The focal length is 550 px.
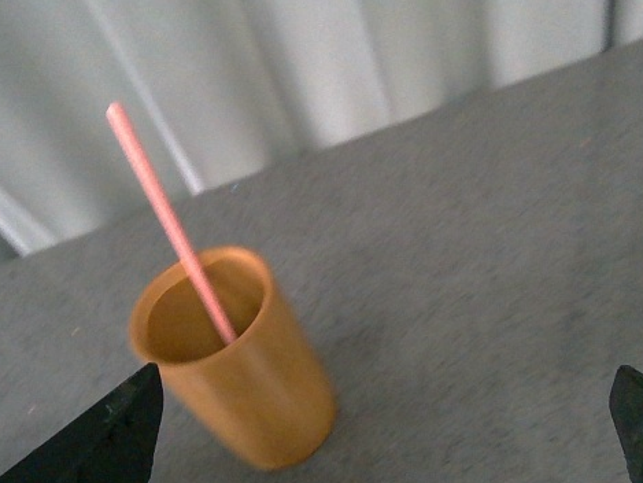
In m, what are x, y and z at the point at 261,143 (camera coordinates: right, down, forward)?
(-0.063, -0.103, 0.577)

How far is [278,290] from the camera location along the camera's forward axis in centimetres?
29.5

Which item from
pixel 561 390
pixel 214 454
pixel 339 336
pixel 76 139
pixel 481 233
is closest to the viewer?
pixel 561 390

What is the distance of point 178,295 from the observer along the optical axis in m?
0.321

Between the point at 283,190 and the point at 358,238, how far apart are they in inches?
4.45

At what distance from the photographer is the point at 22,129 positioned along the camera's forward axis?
0.515 meters

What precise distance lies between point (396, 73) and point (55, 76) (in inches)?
12.68

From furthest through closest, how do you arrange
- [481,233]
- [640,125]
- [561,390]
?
1. [640,125]
2. [481,233]
3. [561,390]

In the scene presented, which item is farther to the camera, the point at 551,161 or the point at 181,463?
the point at 551,161

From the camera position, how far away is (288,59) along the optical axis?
0.523m

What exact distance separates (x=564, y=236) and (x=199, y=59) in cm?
34.5

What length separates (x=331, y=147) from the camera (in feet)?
1.888

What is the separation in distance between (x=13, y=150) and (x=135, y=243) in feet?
0.461

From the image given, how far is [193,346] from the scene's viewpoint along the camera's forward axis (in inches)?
13.07

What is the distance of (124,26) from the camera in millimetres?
451

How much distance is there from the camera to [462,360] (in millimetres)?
370

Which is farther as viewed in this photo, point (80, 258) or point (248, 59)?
point (80, 258)

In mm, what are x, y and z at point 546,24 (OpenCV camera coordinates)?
(220, -213, 534)

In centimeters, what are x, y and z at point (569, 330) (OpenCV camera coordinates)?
(16.8, 6.0, 36.3)

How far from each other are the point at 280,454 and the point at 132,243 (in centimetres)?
30.8

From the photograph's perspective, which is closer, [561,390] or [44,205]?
[561,390]

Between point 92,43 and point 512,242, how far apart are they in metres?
0.404

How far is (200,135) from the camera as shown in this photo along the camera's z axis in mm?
543
